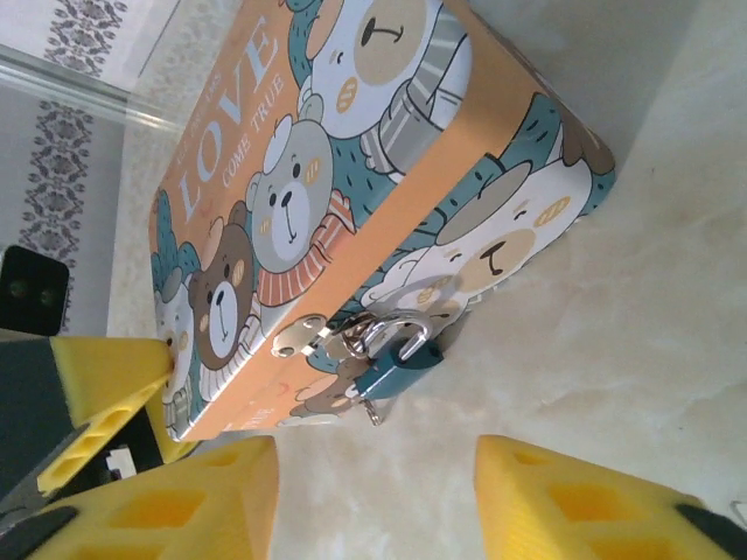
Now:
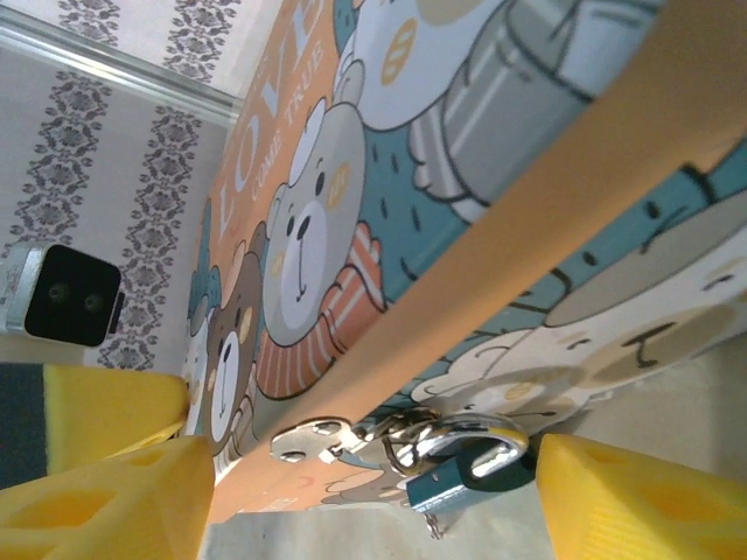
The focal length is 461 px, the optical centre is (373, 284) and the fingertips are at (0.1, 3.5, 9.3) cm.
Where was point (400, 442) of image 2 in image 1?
[354, 338]
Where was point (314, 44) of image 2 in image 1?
[273, 76]
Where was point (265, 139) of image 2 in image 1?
[231, 140]
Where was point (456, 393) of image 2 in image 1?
[388, 299]
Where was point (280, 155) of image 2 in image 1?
[250, 153]
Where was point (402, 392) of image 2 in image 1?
[355, 298]
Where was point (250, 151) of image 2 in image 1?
[213, 149]
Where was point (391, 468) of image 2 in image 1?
[345, 367]
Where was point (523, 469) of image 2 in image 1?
[431, 356]
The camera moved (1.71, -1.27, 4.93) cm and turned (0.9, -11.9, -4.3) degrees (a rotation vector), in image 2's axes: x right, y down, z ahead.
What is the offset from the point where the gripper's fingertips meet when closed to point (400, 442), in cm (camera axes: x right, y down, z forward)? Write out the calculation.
Match in image 1: (354, 338)
Lens distortion: small
Corrected for the turn = (354, 338) rotated by (-0.9, 11.9, 4.3) degrees = (446, 348)
Parallax in y = 348 - 442 = -94 px
Pixels from centre = 348 - 284 = 64 px
Depth = (focal length * move down - pixels from centre * move ahead) / parallax = (461 * (-1.27) - 64 * 4.93) / (-94) = (-585.47 - 315.52) / (-94) = -900.99 / (-94) = 9.6 cm
Right of the camera = (x - centre x) * depth / focal length = (400 - 373) * 9.6 / 461 = 0.6 cm
Down from the camera = (y - centre y) * depth / focal length = (442 - 284) * 9.6 / 461 = 3.3 cm
From the fingertips = (right, down, depth) - fingertips = (0.6, 3.3, 9.6) - (0.1, 3.5, 9.3) = (0.5, -0.2, 0.3) cm
Is that point where the fingertips would close? yes
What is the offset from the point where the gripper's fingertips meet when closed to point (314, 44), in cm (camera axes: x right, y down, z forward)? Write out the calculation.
Match in image 1: (273, 76)
Lens distortion: small
Corrected for the turn = (273, 76) rotated by (-0.9, 11.9, 4.3) degrees = (386, 85)
Parallax in x = 386 - 314 = 72 px
Pixels from centre = 386 - 373 = 13 px
Depth = (focal length * move right - pixels from centre * move ahead) / parallax = (461 * 1.71 - 13 * 4.93) / 72 = (788.31 - 64.09) / 72 = 724.22 / 72 = 10.1 cm
Right of the camera = (x - centre x) * depth / focal length = (314 - 373) * 10.1 / 461 = -1.3 cm
Down from the camera = (y - centre y) * depth / focal length = (44 - 284) * 10.1 / 461 = -5.3 cm
From the fingertips = (right, down, depth) - fingertips = (-1.3, -5.3, 10.1) - (0.1, 3.5, 9.3) = (-1.4, -8.8, 0.8) cm
Is that point where the fingertips would close? no
